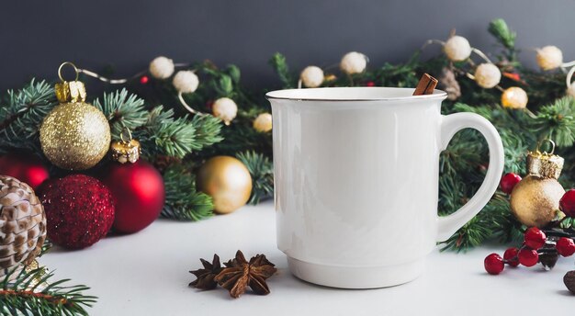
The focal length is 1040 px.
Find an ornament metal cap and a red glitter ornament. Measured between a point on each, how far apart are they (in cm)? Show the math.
Ornament metal cap: pixel (70, 86), depth ≈ 59.8 cm
Red glitter ornament: pixel (77, 210), depth ≈ 56.6 cm
Difference across the image ≈ 7.1 cm
Depth difference = 59.8 - 56.6 = 3.2 cm
Distance = √(difference across the image² + depth difference²) = √(7.1² + 3.2²) = 7.8 cm
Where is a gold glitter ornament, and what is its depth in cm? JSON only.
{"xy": [74, 129], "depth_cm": 58.4}
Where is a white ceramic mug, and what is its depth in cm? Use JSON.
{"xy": [366, 181], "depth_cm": 48.7}
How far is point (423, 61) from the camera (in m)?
0.723
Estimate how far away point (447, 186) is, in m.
0.622
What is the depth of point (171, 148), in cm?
62.8
